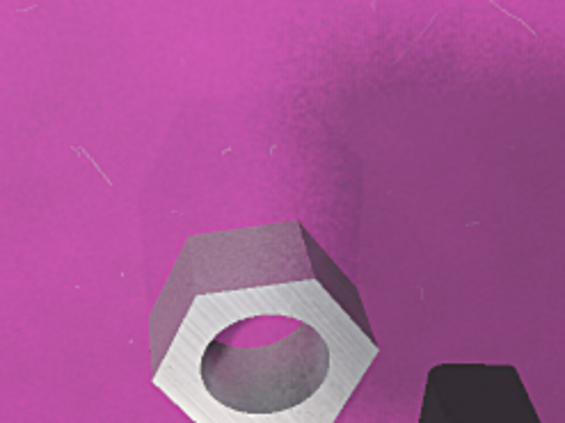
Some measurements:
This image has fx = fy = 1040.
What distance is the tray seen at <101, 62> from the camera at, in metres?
Roughly 0.126 m
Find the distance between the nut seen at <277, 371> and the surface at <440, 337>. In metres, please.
Roughly 0.025 m
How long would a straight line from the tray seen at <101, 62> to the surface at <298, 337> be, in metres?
Roughly 0.050 m
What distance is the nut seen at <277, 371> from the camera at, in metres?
Roughly 0.148 m
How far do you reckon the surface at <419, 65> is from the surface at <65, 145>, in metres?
Roughly 0.046 m
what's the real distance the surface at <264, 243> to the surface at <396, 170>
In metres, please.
Roughly 0.020 m
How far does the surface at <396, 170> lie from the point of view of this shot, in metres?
Roughly 0.140 m
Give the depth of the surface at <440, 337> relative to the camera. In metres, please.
Roughly 0.157 m
